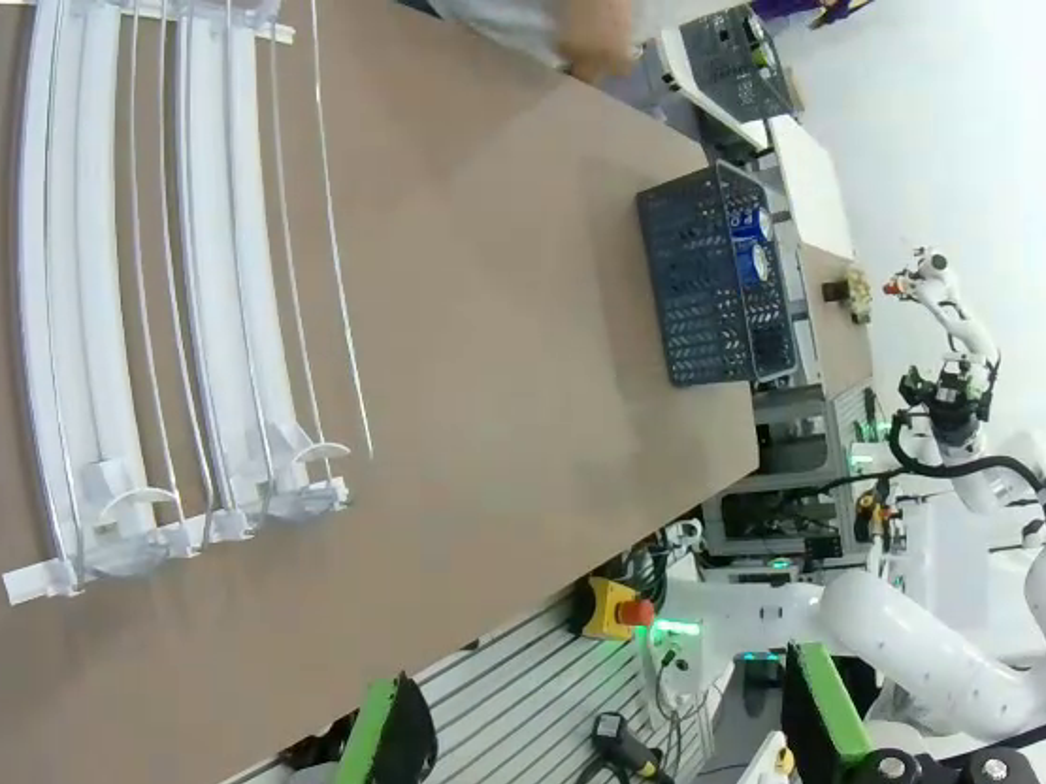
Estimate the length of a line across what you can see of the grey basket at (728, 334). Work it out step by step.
True size ≈ 27.6 cm
Opposite edges: (697, 172), (736, 380)
Size in pixels = √((736 − 697)² + (380 − 172)²) = 212 px
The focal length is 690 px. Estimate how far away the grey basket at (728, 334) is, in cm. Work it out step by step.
Depth = focal length × true size / size in pixels = 690 × 27.6 / 212 = 89.8 cm
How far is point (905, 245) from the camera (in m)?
3.24
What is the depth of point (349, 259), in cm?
49.1
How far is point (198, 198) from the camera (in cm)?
37.6
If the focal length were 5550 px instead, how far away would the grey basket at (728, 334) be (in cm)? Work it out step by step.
Depth = focal length × true size / size in pixels = 5550 × 27.6 / 212 = 722.5 cm
